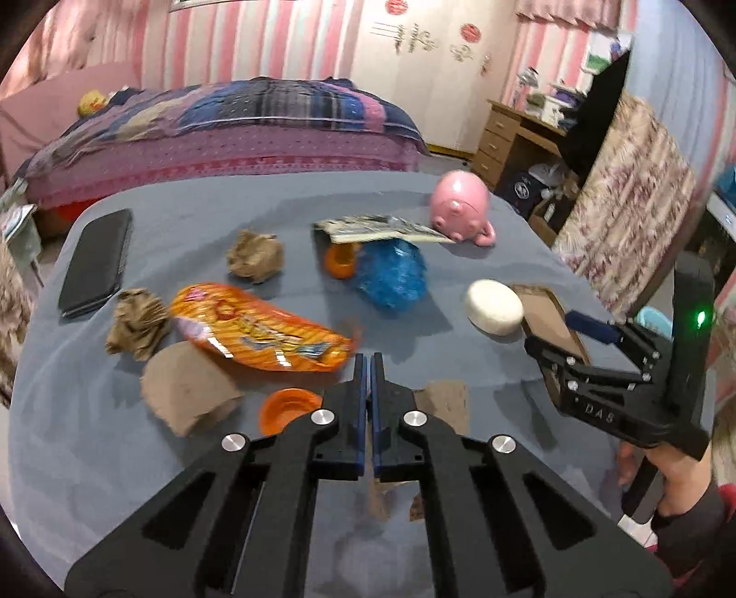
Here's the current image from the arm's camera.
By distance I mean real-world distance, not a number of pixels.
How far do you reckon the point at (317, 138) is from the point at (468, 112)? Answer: around 212.1 centimetres
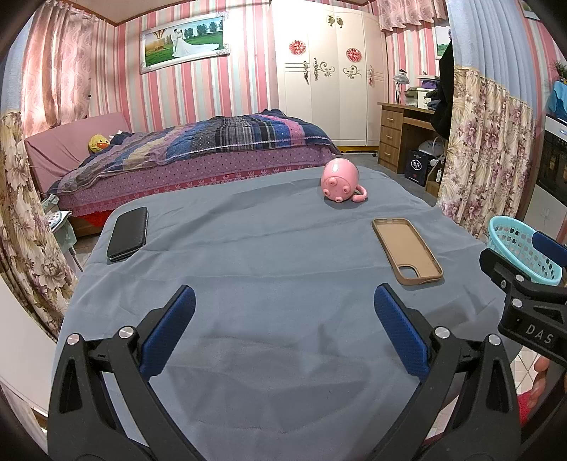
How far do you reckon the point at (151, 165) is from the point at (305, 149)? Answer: around 92.1 centimetres
